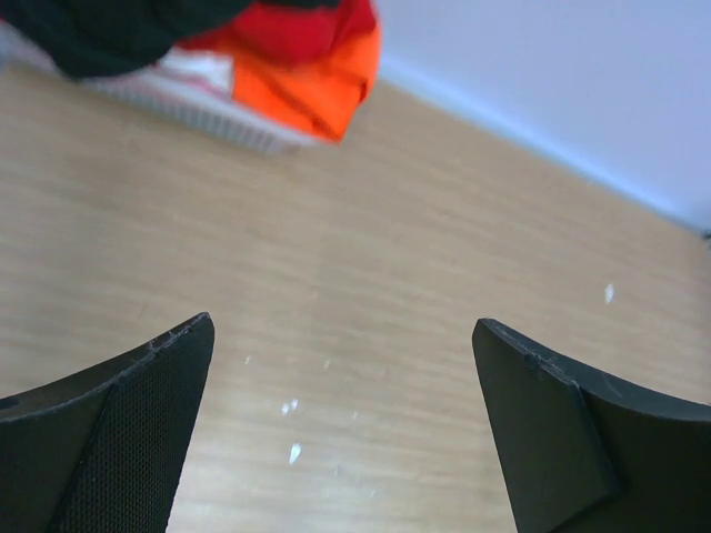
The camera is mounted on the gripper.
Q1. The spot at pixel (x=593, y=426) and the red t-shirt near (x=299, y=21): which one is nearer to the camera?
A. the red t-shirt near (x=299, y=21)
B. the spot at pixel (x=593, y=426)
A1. B

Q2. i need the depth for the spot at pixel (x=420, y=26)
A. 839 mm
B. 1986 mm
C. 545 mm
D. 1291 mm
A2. C

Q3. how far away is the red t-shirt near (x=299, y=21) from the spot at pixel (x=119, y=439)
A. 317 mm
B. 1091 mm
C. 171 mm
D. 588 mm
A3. A

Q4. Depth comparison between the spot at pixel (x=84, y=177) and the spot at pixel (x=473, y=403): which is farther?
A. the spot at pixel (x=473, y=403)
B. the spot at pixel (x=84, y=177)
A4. A

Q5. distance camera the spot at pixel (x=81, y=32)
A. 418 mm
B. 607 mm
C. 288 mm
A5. C

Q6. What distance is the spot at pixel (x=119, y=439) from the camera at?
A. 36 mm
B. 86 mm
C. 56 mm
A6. B

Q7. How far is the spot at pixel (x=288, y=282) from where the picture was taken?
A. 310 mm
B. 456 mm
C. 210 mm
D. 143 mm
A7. B

